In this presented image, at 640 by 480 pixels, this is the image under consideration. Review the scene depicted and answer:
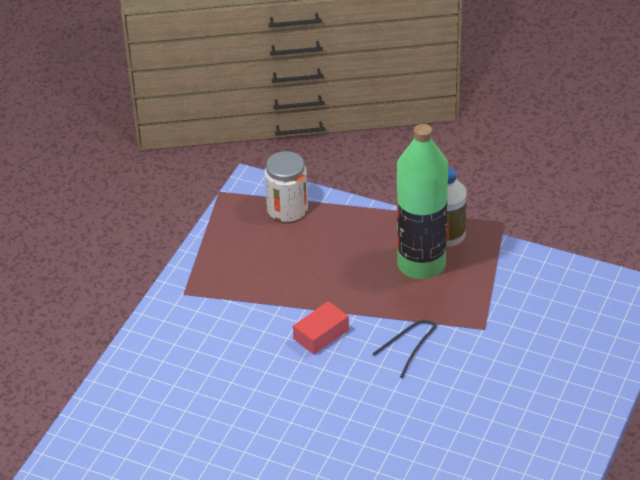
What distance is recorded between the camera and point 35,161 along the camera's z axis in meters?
4.963

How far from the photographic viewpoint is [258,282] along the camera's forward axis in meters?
3.406

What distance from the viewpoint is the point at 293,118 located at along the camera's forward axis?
495.5cm

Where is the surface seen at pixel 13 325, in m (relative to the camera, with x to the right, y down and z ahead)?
(-0.731, 0.204, 4.521)

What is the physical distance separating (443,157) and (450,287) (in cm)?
25.7

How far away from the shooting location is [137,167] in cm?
493.3

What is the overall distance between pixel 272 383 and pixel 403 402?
22.7 centimetres

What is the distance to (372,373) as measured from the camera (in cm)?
323.6

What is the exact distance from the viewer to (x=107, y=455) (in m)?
3.118

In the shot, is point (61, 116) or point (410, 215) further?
point (61, 116)

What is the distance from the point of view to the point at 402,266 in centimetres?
340.4

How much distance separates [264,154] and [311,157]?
12.4 cm

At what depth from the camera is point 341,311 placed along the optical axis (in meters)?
3.297

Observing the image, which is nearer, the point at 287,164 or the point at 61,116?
the point at 287,164

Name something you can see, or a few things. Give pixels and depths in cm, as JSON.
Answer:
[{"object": "block", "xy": [321, 327], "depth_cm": 327.0}]

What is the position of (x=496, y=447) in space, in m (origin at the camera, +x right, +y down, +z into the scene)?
(0.289, 0.340, 3.107)

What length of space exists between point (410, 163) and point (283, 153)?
332 millimetres

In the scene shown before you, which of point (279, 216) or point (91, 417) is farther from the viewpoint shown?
point (279, 216)
